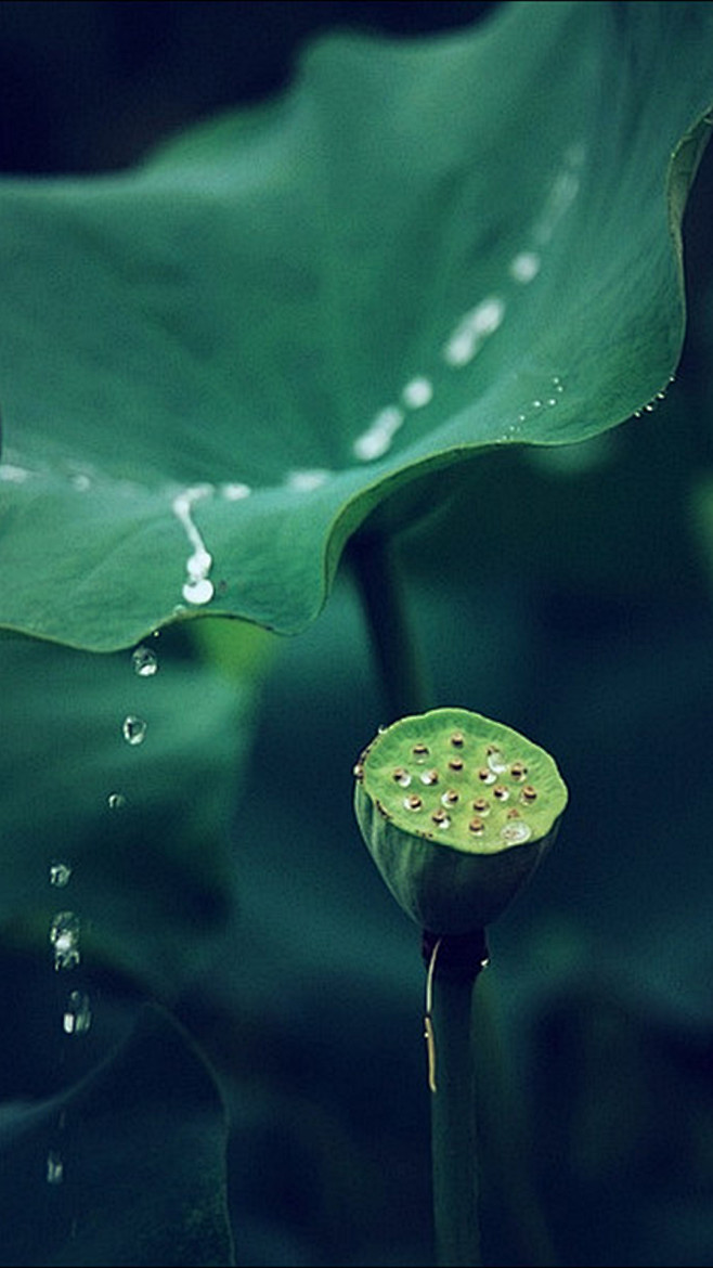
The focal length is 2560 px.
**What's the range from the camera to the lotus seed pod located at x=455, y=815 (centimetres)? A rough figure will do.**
96 cm, roughly.

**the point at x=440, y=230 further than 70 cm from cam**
yes

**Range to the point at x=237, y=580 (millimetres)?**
I'd say 1093 mm.

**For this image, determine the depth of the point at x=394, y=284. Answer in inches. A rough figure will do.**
It's about 55 in away.

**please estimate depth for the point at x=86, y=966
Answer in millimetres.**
Approximately 1213 mm.

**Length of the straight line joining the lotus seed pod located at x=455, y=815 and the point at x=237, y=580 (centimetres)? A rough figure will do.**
Somewhere around 18 cm.

